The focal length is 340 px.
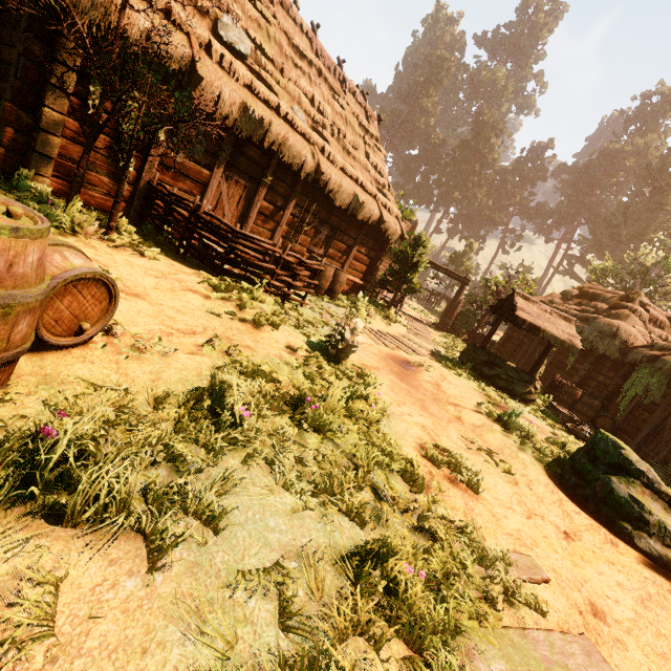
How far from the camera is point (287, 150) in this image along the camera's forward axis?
9.05 metres

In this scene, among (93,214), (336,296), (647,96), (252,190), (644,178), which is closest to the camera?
(93,214)

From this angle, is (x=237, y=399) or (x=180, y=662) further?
(x=237, y=399)

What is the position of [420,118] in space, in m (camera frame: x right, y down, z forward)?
(14.30, -36.24, 56.16)

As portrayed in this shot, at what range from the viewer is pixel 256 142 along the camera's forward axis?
8688 millimetres

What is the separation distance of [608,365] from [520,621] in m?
17.1

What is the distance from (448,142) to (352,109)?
59.1 metres

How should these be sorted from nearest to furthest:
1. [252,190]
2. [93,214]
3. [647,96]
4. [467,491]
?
[467,491]
[93,214]
[252,190]
[647,96]

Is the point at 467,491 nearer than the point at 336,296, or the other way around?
the point at 467,491

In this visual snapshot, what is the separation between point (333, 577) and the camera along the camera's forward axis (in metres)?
1.81

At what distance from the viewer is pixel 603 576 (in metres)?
3.63

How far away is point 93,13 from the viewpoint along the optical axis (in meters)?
5.38

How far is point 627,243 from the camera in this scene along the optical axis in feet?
170

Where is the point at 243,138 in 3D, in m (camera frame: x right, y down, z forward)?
(-2.30, -4.93, 8.42)

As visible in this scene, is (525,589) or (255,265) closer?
(525,589)

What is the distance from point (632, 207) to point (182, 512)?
234 feet

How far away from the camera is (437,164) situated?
57.9m

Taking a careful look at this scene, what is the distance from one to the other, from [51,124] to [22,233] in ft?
20.2

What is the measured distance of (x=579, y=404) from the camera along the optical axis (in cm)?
1316

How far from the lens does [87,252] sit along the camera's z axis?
4676 millimetres

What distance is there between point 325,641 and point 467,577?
1514 millimetres

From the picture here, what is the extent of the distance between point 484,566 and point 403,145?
71.3m

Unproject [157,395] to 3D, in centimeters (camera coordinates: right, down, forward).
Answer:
(-137, 46, 258)
